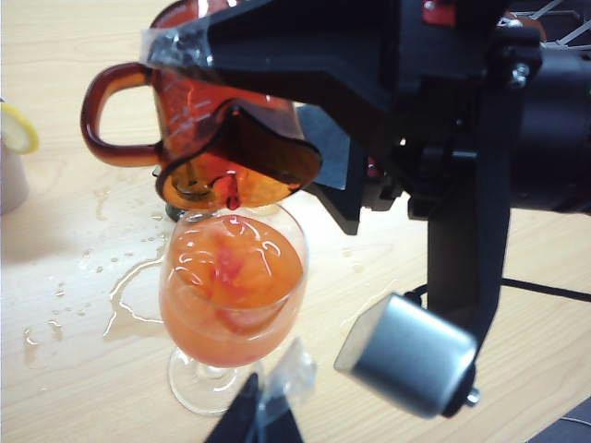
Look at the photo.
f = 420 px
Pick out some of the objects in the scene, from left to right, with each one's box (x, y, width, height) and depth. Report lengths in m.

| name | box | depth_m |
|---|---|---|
| lemon slice | [0, 102, 39, 52] | 0.325 |
| stemmed glass | [160, 204, 148, 211] | 0.208 |

